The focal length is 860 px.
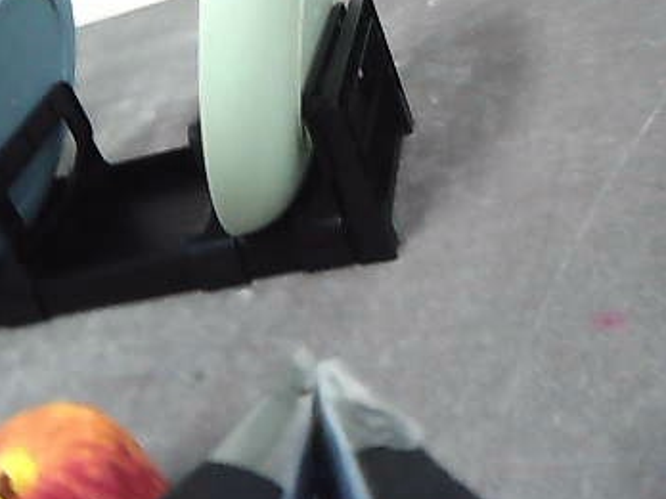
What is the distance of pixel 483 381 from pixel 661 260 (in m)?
0.08

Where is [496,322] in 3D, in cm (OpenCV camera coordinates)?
(6.0, 2.7, 31.7)

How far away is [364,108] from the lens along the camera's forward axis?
1.235ft

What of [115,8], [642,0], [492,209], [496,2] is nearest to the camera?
[492,209]

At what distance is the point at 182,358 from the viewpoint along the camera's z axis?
1.194ft

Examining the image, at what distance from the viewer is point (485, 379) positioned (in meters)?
0.30

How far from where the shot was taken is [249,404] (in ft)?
1.08

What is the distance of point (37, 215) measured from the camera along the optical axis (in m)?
0.44

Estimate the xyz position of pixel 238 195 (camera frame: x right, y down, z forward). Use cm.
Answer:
(-3.7, -2.1, 33.4)

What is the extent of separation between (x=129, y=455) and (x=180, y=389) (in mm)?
100

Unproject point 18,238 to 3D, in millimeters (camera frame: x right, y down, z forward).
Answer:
(-150, -6, 410)

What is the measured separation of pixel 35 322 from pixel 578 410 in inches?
10.56

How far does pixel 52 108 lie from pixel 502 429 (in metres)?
0.30

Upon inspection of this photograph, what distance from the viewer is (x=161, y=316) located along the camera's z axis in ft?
1.29

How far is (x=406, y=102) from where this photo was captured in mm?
447

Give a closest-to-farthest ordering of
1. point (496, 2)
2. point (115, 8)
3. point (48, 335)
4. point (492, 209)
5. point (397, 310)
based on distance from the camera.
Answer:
point (397, 310) → point (492, 209) → point (48, 335) → point (496, 2) → point (115, 8)

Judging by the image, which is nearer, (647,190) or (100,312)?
(647,190)

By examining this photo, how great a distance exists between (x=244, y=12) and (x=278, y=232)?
11.4cm

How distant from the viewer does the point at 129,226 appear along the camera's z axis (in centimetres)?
46.5

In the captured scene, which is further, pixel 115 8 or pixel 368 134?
pixel 115 8

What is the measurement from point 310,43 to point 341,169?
52 mm

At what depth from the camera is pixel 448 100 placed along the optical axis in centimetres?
46.1

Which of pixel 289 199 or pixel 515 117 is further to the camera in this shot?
pixel 515 117
